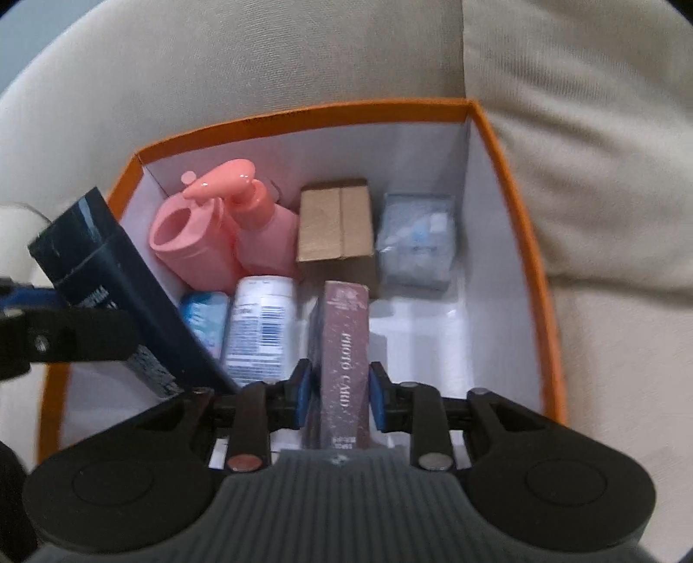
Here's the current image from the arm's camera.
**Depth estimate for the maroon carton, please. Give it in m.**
0.130 metres

